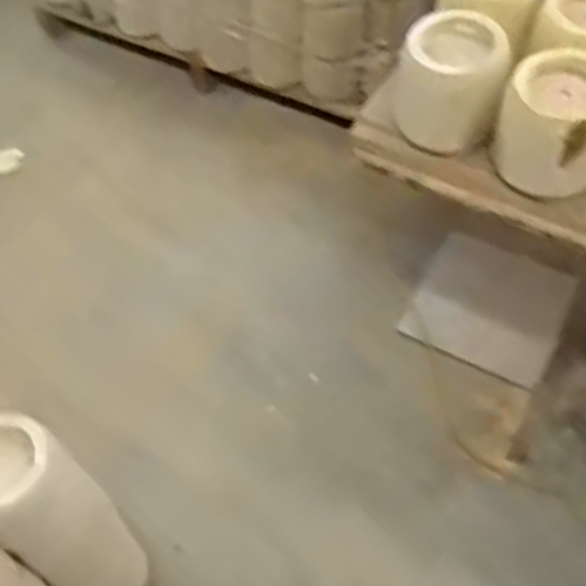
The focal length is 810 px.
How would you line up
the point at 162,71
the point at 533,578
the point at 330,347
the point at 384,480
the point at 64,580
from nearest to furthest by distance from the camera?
the point at 64,580
the point at 533,578
the point at 384,480
the point at 330,347
the point at 162,71

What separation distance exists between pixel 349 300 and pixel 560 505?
1.823ft

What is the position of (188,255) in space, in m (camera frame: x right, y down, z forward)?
(-0.231, -0.083, 1.771)

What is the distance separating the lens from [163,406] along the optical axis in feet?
5.31

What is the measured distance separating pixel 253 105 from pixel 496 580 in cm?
112.6

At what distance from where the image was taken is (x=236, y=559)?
4.655 ft

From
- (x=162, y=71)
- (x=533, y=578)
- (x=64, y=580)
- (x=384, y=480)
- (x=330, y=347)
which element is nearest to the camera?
(x=64, y=580)

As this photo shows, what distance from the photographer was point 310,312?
5.456ft

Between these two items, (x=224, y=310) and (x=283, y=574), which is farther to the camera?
(x=224, y=310)

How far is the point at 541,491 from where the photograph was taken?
1390 mm

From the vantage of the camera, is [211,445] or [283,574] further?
[211,445]

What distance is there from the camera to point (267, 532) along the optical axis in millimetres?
1441

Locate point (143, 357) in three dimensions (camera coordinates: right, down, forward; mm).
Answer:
(-313, 136, 1679)

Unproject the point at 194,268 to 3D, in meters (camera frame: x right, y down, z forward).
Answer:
(-0.216, -0.054, 1.756)

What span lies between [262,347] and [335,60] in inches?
24.61

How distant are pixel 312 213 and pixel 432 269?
285 mm

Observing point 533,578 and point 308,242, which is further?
point 308,242

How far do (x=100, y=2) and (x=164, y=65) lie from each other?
0.676 ft

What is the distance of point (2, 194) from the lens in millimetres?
1879

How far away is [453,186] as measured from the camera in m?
1.02

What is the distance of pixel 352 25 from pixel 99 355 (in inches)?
33.73

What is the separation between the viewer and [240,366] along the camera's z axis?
1.64 metres

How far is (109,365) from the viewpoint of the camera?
1.67 metres
